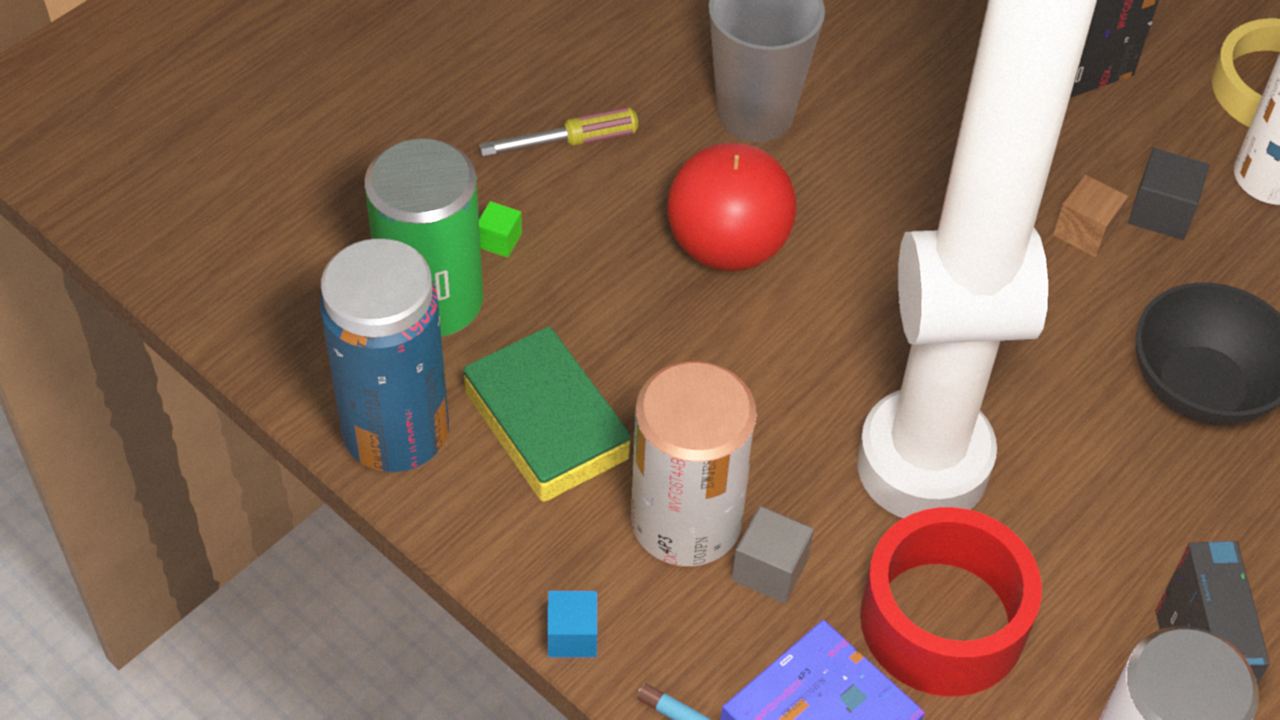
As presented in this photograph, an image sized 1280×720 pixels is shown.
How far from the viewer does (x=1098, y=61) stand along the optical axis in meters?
1.365

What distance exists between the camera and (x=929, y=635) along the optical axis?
108.0 cm

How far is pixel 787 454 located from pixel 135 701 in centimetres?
103.1

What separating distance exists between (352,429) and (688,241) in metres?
0.249

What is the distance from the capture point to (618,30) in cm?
141.3

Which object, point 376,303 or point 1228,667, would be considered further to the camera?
point 376,303

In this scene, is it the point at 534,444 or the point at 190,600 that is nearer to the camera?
the point at 534,444

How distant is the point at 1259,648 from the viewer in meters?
1.045

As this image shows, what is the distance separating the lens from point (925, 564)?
116.0 centimetres

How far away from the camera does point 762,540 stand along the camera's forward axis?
1.124m

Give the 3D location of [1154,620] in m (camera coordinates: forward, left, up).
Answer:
(1.144, -0.299, -0.151)

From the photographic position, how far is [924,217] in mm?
1318

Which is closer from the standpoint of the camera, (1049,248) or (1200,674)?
(1200,674)

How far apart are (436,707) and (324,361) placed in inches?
32.99

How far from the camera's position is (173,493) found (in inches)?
74.46

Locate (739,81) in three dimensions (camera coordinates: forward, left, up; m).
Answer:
(1.302, -0.066, 0.184)

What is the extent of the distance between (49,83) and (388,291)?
42.7 cm
